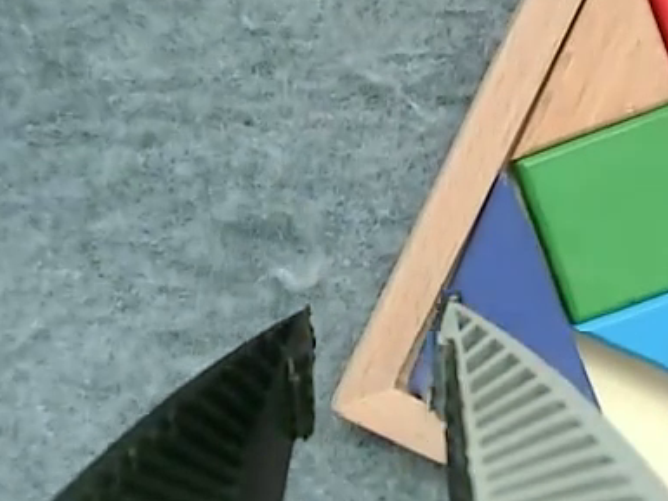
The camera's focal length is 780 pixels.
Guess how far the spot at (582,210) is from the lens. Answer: 0.152m
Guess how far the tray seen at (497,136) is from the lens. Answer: 0.153m
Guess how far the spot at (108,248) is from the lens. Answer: 0.168m
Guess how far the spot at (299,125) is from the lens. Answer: 0.164m
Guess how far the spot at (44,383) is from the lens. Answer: 0.171m
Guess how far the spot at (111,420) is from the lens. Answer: 0.172m
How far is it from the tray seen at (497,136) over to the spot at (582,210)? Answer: 0.022m
